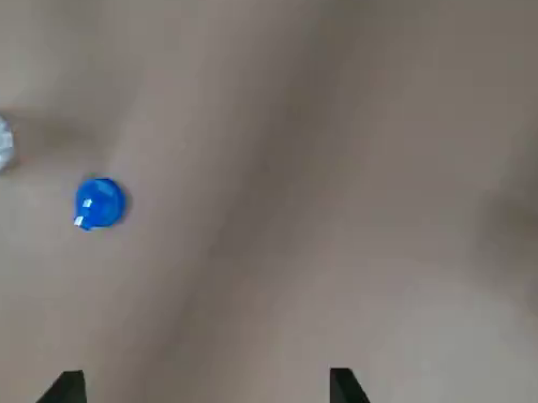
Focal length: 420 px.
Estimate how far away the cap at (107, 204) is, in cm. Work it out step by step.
True size ≈ 6.4 cm
Opposite edges: (74, 204), (126, 204)
Size in the image = 126 - 74 = 52 px
Distance from the camera = focal length * true size / size in the image = 420 * 6.4 / 52 = 51.7 cm
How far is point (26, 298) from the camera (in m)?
0.571
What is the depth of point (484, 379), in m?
0.484
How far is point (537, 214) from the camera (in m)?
0.454
